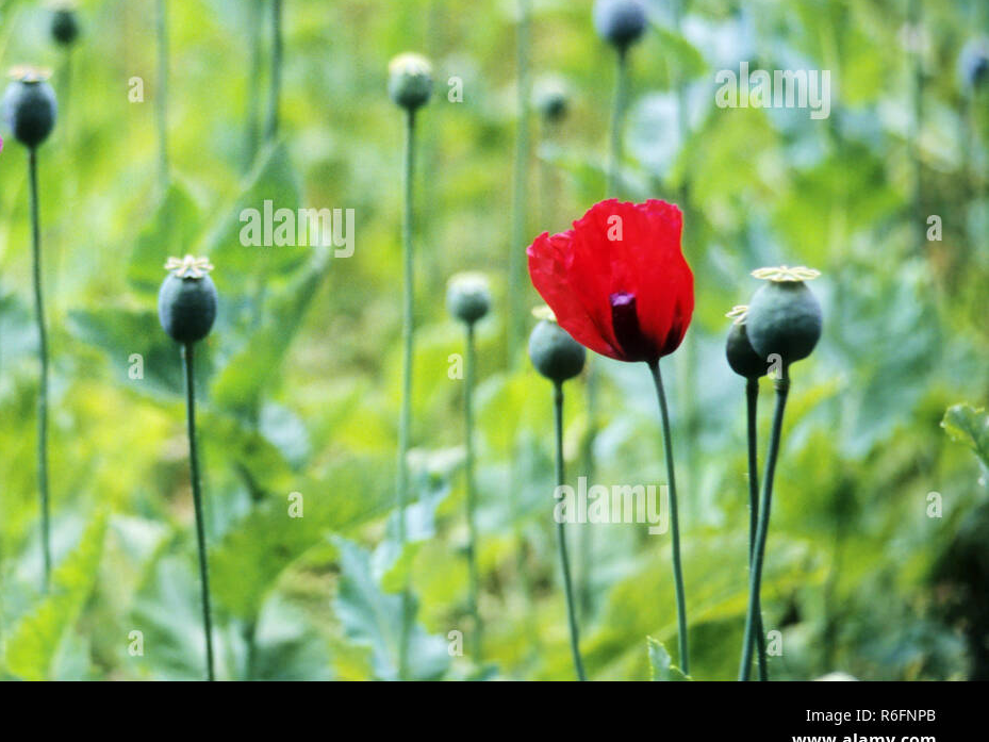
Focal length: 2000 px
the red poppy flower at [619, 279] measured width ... 2.8 in
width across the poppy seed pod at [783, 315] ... 1.3 in
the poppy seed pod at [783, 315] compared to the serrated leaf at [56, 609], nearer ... the poppy seed pod
